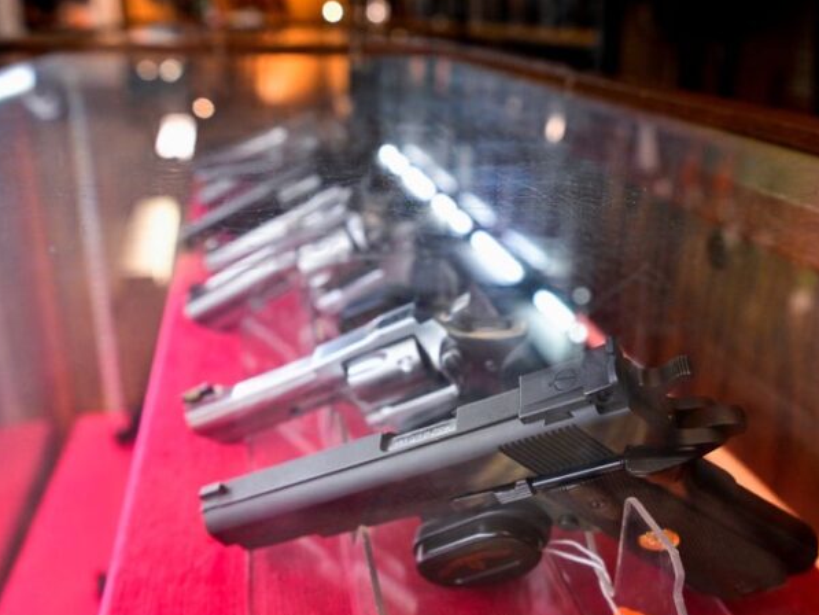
Width of the pistol grip at column 707, row 526 please. Give it in cm. Roughly is fine.
Close to 4 centimeters.
How much length does the black semi-automatic pistol have? Give it in cm. Roughly is fine.
Estimated 20 centimeters.
What distance separates the pistol grip at column 707, row 526 from the camera? Give it in cm. Roughly is fine.
Estimated at 33 centimeters.
